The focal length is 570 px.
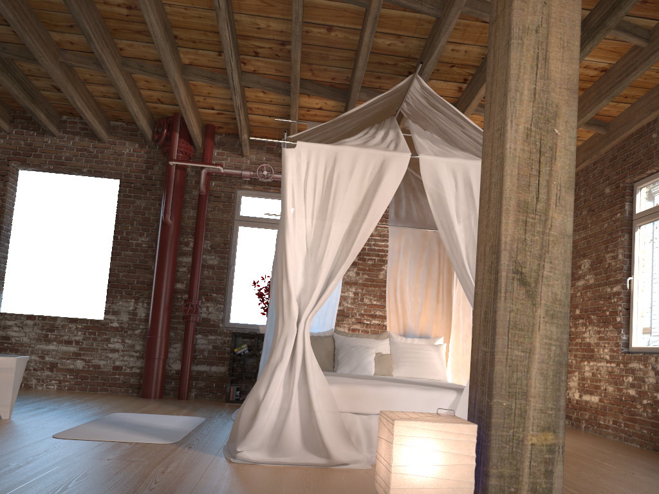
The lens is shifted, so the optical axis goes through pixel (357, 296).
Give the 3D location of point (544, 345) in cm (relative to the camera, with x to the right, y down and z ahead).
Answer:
(70, 19, 212)

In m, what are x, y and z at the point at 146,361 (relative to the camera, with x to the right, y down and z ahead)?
(-2.48, 0.77, 6.66)

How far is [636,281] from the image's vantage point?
5.82 metres

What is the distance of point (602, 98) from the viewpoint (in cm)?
536

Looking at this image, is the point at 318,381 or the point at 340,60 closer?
the point at 318,381

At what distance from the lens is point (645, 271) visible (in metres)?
5.68

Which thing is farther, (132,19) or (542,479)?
(132,19)

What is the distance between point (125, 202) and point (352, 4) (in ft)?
13.2

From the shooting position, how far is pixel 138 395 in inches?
269

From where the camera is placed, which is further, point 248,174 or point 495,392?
point 248,174

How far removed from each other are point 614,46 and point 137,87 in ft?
15.8

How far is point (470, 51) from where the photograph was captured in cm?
515

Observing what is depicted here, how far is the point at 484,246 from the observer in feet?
7.60

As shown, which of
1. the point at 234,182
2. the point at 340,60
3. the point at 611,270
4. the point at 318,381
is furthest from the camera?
the point at 234,182

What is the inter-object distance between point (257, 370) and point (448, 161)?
4.13 meters

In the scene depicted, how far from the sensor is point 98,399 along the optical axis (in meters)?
6.22

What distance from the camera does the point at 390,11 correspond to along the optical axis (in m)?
4.67

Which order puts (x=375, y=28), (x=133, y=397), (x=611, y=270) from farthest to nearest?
(x=133, y=397) > (x=611, y=270) > (x=375, y=28)

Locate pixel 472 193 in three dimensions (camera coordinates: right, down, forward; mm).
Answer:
(787, -703, 3903)

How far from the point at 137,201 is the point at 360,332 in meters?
3.25

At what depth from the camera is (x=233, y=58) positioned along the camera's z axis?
5.08 metres

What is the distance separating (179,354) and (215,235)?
154cm

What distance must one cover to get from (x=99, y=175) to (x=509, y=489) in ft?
22.2
